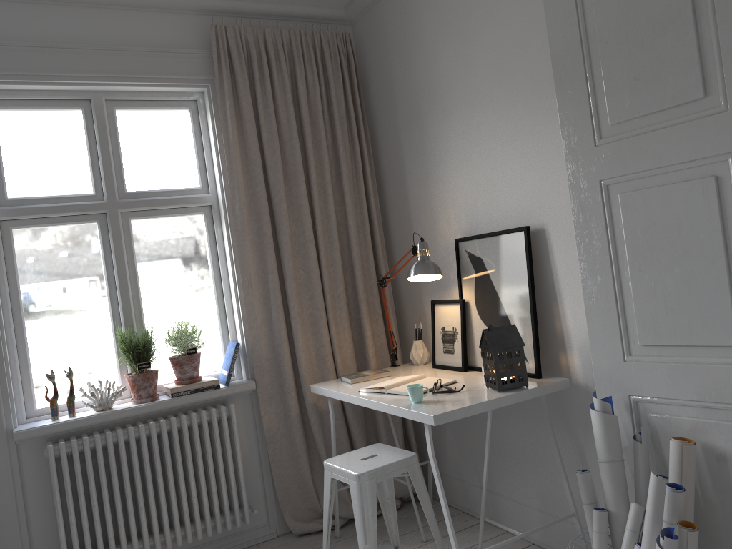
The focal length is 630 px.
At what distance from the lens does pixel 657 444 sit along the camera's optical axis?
6.69 feet

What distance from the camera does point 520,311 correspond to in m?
2.62

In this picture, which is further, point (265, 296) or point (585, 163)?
point (265, 296)

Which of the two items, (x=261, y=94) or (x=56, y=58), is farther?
(x=261, y=94)

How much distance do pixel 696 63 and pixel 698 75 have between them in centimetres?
3

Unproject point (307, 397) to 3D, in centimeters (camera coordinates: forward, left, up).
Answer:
(323, 30, -64)

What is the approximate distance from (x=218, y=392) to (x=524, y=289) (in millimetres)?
1559

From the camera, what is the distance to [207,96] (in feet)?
10.7

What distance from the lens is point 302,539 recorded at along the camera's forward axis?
3199 mm

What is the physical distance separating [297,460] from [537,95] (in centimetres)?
209

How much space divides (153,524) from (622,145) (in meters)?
2.53

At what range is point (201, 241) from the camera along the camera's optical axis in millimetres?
3334

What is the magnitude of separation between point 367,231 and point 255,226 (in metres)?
0.63

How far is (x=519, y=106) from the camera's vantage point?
2.58 m

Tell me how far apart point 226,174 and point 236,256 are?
16.7 inches

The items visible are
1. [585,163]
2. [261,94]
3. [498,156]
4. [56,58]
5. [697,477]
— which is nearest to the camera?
[697,477]

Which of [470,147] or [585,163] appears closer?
[585,163]

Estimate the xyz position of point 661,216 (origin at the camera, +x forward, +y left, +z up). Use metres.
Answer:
(1.94, -0.91, 0.17)

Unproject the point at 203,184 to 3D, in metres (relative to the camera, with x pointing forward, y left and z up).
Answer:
(3.33, 0.85, 0.46)

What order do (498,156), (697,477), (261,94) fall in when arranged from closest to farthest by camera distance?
(697,477) → (498,156) → (261,94)

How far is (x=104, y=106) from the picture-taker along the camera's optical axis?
3.10 m

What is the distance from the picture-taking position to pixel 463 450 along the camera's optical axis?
127 inches

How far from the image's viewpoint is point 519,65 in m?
2.55
